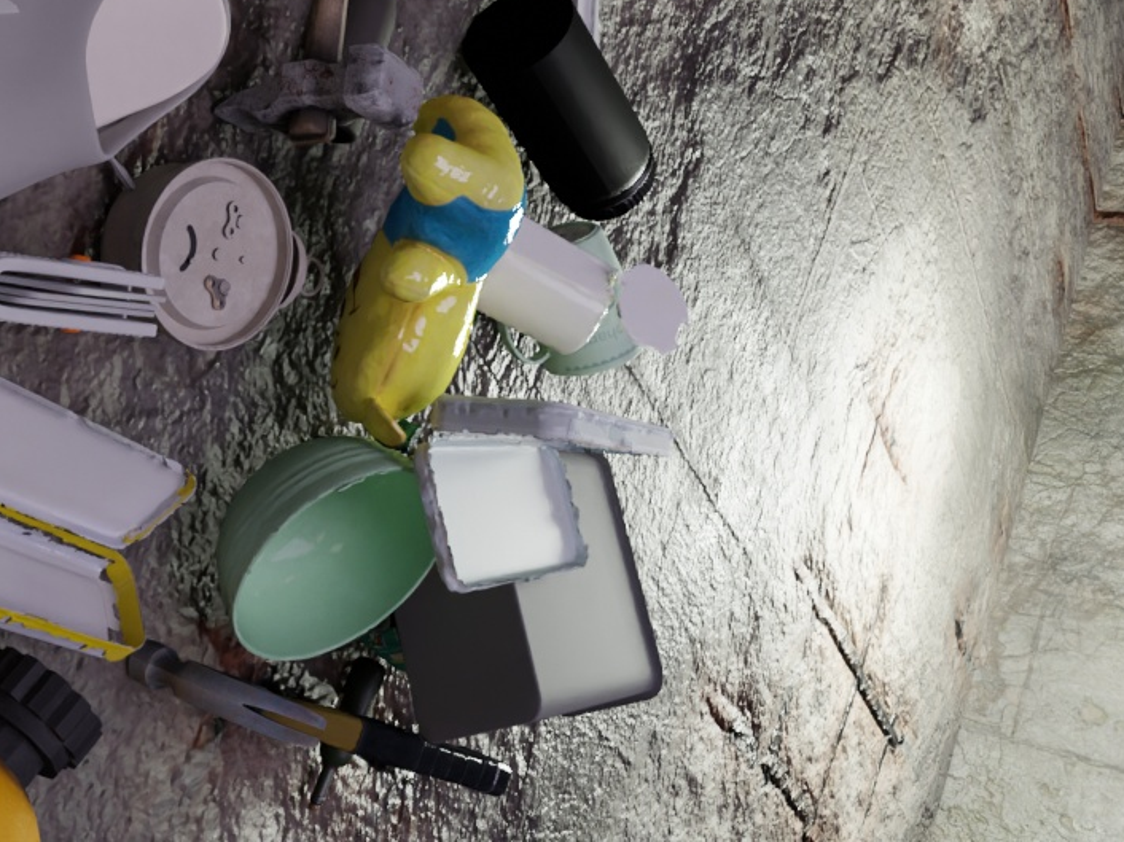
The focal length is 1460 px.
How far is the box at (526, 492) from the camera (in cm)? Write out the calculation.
Edge pixels: (413, 451), (674, 451)
True size across the line of sight: about 16.1 cm
Size in the image = 674 - 413 = 261 px
Depth = focal length * true size / size in the image = 1460 * 16.1 / 261 = 90.1 cm
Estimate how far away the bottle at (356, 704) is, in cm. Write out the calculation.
Edge pixels: (362, 656), (317, 805)
True size across the line of sight: about 10.7 cm
Size in the image = sqrt((362 - 317)^2 + (805 - 656)^2) = 156 px
Depth = focal length * true size / size in the image = 1460 * 10.7 / 156 = 100.1 cm
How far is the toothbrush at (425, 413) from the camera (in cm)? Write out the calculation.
Edge pixels: (475, 334), (397, 450)
True size across the line of sight: about 9.9 cm
Size in the image = sqrt((475 - 397)^2 + (450 - 334)^2) = 140 px
Depth = focal length * true size / size in the image = 1460 * 9.9 / 140 = 103.2 cm
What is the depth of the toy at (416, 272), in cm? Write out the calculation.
Edge pixels: (492, 111), (365, 430)
True size across the line of sight: about 20.5 cm
Size in the image = sqrt((492 - 365)^2 + (430 - 111)^2) = 343 px
Depth = focal length * true size / size in the image = 1460 * 20.5 / 343 = 87.3 cm
